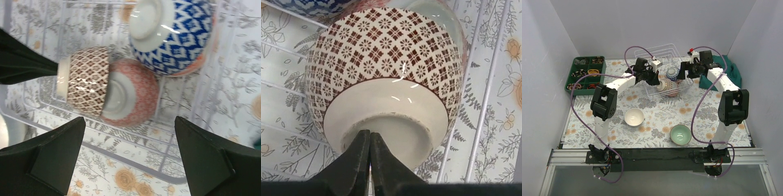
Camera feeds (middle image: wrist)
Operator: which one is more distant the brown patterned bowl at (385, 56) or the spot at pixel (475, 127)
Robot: spot at pixel (475, 127)
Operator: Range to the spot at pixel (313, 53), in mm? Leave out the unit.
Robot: 161
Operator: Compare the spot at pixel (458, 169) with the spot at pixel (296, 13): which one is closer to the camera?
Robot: spot at pixel (296, 13)
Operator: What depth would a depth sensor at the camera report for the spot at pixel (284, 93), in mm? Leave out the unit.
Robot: 216
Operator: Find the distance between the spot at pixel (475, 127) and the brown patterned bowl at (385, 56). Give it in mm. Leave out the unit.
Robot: 172
